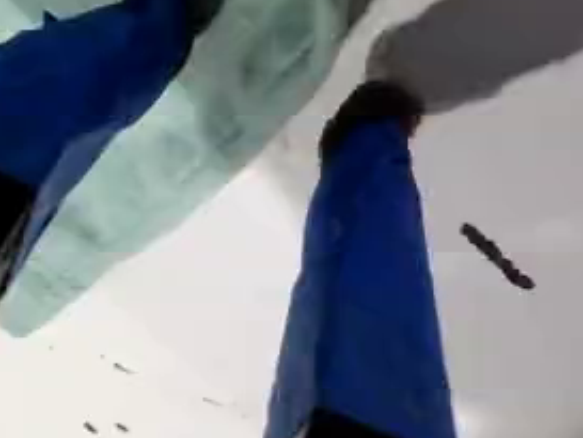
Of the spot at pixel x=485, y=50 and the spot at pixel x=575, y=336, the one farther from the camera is the spot at pixel x=575, y=336.
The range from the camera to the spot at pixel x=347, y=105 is 14 cm.
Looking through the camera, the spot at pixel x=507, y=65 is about 13 cm away.
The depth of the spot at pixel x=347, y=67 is 14 cm.
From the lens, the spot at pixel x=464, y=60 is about 14 cm away.
